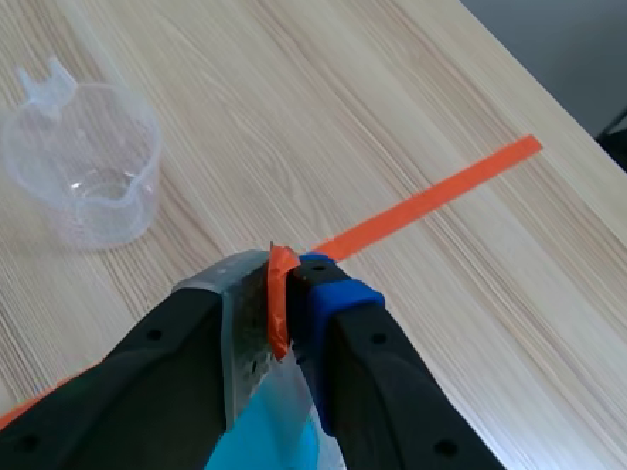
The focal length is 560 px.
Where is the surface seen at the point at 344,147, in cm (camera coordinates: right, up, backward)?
(2.8, 7.7, -49.7)

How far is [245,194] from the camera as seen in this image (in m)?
0.46

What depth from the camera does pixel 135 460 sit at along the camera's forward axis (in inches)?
2.96

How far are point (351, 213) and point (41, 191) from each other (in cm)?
23.2

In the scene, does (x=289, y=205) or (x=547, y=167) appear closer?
(x=289, y=205)

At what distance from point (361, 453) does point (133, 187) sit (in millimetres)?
289

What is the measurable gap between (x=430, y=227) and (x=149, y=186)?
9.22 inches

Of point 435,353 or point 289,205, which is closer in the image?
point 435,353

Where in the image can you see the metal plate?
[254,356]

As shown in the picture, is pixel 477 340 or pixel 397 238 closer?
pixel 477 340

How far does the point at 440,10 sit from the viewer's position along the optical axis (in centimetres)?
61.5

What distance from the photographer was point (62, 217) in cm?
41.8

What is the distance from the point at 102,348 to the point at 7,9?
1.087ft

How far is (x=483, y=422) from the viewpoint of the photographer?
0.40 metres

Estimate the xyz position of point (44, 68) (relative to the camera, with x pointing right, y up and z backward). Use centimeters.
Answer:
(-22.7, 14.0, -48.1)

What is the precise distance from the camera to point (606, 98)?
3.526ft

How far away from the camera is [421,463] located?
0.202 feet

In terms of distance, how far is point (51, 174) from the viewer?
39.6 centimetres
